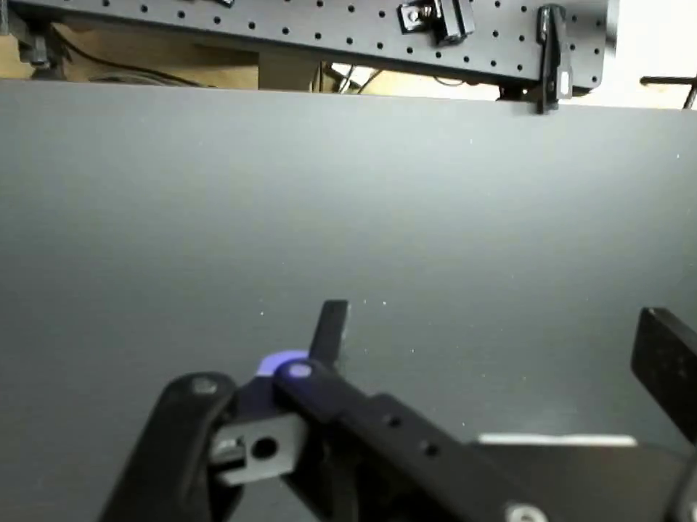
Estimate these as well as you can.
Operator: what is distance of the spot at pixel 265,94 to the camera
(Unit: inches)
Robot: The camera is 20.0 in from the spot at pixel 265,94.
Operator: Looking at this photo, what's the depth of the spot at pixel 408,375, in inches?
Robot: About 21.4 in from the camera.
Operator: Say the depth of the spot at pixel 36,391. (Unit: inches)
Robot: Depth: 19.2 in.
